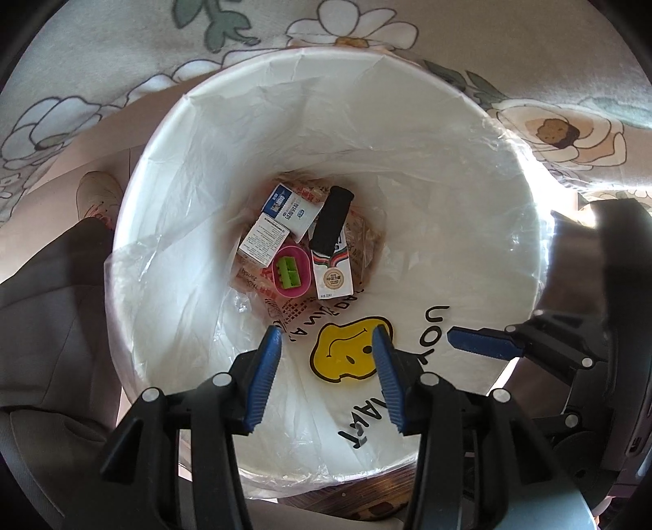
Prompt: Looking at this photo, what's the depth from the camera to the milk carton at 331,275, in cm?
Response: 32.9 cm

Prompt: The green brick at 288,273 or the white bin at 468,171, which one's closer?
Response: the white bin

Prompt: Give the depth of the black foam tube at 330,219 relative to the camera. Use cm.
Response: 31.1 cm

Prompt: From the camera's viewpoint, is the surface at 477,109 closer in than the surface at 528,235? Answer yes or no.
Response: yes

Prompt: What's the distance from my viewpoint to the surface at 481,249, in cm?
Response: 17.6 cm

